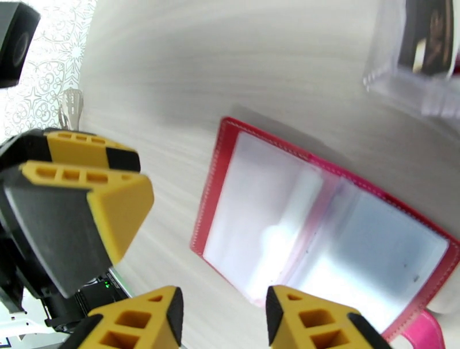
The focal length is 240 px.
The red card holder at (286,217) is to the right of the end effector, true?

Yes

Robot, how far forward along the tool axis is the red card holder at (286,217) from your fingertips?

The forward distance from the fingertips along the gripper's pointing direction to the red card holder at (286,217) is 1.8 in.

